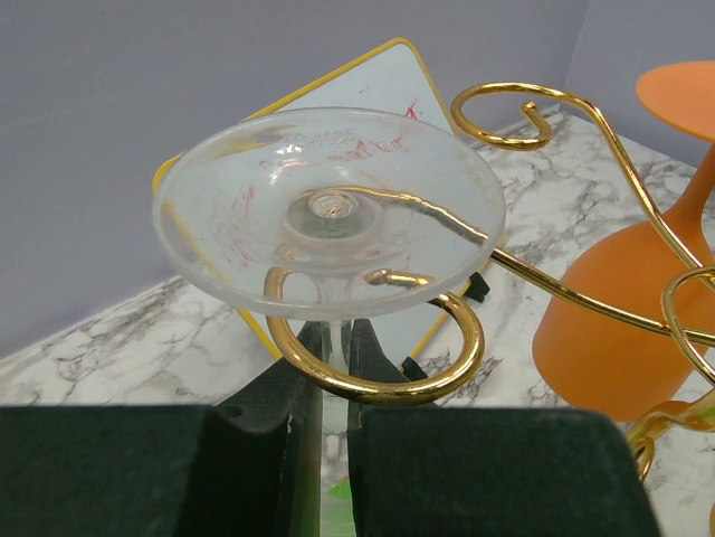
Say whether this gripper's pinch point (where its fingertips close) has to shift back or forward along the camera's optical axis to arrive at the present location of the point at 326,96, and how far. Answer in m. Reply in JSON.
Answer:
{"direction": "forward", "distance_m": 0.267}

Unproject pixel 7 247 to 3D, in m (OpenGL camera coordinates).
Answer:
(-0.357, 0.026, -0.436)

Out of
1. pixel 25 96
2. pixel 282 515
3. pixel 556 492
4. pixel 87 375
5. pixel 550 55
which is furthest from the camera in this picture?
pixel 550 55

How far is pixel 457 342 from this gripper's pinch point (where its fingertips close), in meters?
0.369

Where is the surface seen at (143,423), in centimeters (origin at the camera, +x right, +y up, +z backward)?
(-1.7, -1.2, -3.4)

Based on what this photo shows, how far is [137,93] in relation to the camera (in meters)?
0.426

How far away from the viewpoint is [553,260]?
1.916 feet

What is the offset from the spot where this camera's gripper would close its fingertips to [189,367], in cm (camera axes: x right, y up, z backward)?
(-18.2, -8.4, -32.9)

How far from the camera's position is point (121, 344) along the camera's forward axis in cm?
50.2

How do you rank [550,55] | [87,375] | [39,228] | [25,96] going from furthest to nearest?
[550,55] > [87,375] > [39,228] > [25,96]

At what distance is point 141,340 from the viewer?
0.504 meters

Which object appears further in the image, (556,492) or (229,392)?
(229,392)

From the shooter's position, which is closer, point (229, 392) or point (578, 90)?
point (229, 392)

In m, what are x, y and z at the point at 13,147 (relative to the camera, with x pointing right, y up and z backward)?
(-0.313, 0.114, -0.390)

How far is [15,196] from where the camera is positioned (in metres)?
0.414

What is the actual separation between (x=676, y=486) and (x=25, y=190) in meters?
0.659

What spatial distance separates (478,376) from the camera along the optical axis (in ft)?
1.524

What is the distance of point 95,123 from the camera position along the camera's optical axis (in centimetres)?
41.8

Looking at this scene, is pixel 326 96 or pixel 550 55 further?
pixel 550 55

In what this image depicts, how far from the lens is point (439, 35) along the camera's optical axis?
61.4 cm

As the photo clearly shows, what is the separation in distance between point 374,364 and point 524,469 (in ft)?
0.238

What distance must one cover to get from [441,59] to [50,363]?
0.646m

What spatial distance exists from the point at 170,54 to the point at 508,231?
473 mm

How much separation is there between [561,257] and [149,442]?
62.4 centimetres

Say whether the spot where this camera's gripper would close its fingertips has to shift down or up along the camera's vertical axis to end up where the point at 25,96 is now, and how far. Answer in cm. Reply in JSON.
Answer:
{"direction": "up", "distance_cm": 17.2}

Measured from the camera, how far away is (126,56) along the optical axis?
0.402 meters

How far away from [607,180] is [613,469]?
799 millimetres
